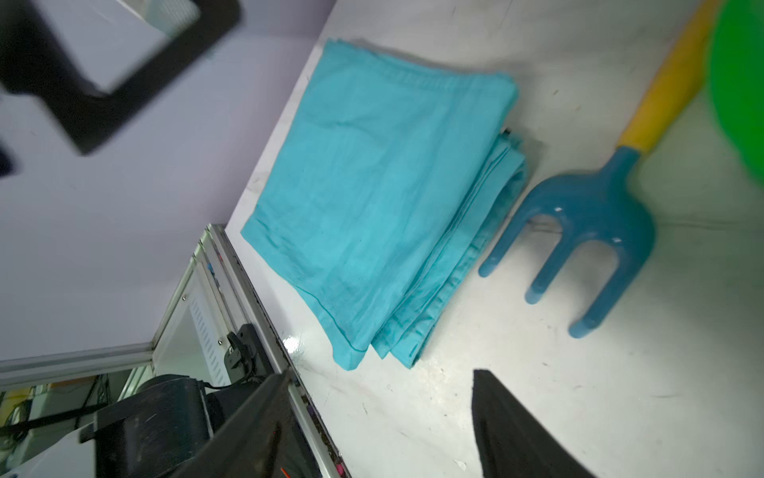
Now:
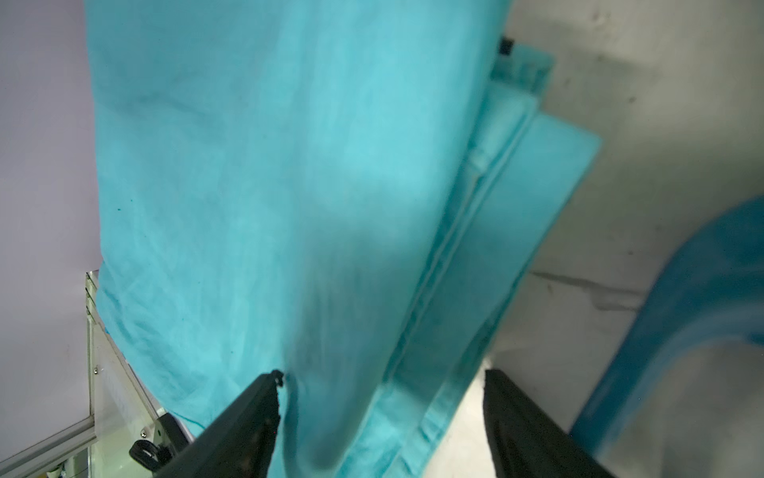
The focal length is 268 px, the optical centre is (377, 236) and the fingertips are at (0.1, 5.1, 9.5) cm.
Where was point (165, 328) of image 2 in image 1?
[302, 241]
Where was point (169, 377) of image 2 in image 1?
[297, 267]
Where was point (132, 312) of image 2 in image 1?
[280, 231]
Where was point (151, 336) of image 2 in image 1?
[290, 246]
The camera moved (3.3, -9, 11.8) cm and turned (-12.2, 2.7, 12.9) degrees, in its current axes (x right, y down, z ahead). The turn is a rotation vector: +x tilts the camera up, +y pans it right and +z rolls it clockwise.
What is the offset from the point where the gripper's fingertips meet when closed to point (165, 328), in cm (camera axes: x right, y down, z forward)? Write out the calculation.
In image 1: (302, 241)
Lens distortion: small
Without the rotation = (302, 241) rotated by (12.2, -2.7, -12.9) degrees = (284, 202)
Shift in y = 202 - 328 = -126 px
Pixels from centre = 202 - 236 = -34 px
Depth = (focal length * move down - pixels from centre * move ahead) / shift = (268 * (-9) - (-34) * 11.8) / (-126) = (-2412 - (-401.2)) / (-126) = -2010.8 / (-126) = 16.0 cm
Right of the camera ≈ -12.7 cm
Down from the camera ≈ 5.1 cm
From the fingertips = (right, down, depth) - fingertips = (-12.7, 5.1, 16.0) - (0.1, 5.1, 9.5) = (-12.8, 0.0, 6.5) cm
Between the fingers? no
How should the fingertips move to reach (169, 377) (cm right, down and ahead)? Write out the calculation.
In image 1: (297, 267)
Lens distortion: small
Without the rotation = (297, 267) rotated by (12.2, -2.7, -12.9) degrees = (287, 229)
Shift in y = 229 - 377 = -148 px
Pixels from centre = 229 - 236 = -7 px
Depth = (focal length * move down - pixels from centre * move ahead) / shift = (268 * (-9) - (-7) * 11.8) / (-148) = (-2412 - (-82.6)) / (-148) = -2329.4 / (-148) = 15.7 cm
Right of the camera ≈ -12.3 cm
Down from the camera ≈ 7.7 cm
From the fingertips = (right, down, depth) - fingertips = (-12.3, 7.7, 15.7) - (0.1, 5.1, 9.5) = (-12.4, 2.6, 6.2) cm
Between the fingers? no
